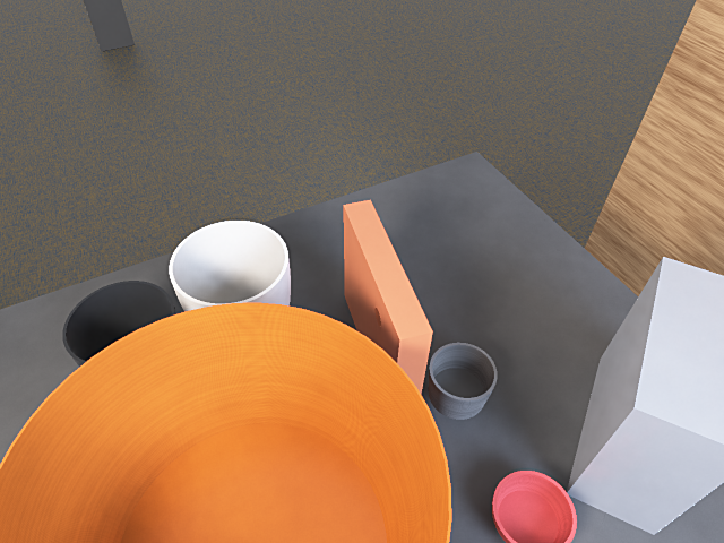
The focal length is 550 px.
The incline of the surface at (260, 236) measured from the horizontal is 89°.
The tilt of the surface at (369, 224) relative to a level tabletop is 0°.
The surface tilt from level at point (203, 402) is 77°.
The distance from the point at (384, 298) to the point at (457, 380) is 5 inches.
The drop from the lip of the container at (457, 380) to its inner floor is 1 inch.
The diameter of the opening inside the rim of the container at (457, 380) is 2 inches.
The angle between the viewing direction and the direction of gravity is 42°.
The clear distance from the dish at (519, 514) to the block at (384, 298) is 3 inches.
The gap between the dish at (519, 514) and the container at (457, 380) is 2 inches.
